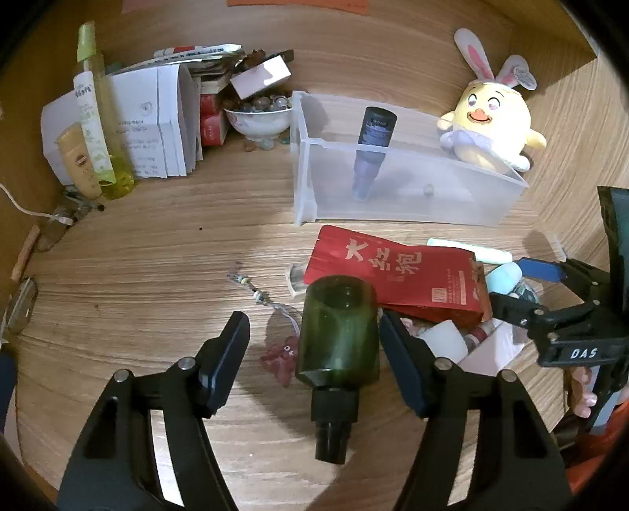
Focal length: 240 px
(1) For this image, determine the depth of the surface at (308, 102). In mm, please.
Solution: 254mm from the camera.
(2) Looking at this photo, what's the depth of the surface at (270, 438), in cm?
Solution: Somewhere near 9.9cm.
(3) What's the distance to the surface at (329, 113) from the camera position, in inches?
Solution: Looks like 10.6in.
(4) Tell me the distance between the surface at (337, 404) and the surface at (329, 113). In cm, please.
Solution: Best guess: 30.2cm.
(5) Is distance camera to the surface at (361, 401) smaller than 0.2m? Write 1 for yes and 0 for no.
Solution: 1
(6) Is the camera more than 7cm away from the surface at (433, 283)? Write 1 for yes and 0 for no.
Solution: 1
